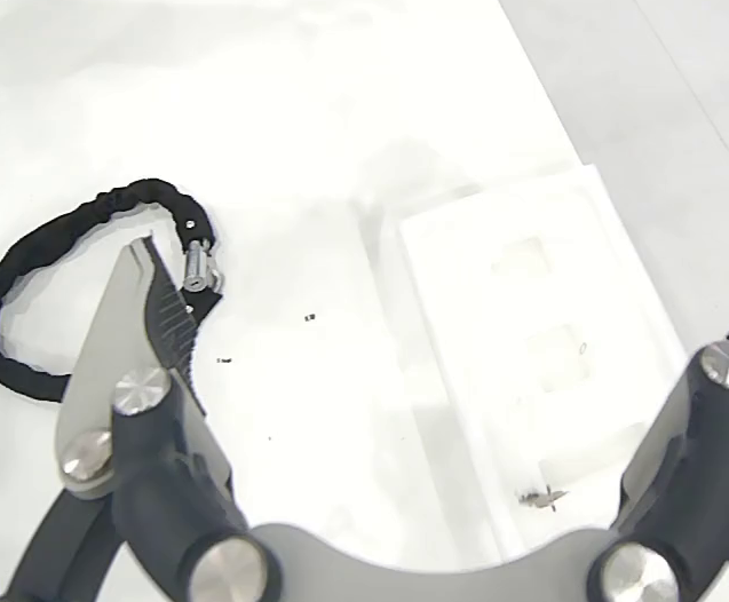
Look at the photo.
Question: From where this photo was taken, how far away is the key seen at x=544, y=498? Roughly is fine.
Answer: approx. 44 cm

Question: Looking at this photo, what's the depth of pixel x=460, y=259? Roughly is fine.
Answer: approx. 48 cm

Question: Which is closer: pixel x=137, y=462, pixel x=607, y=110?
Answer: pixel x=137, y=462

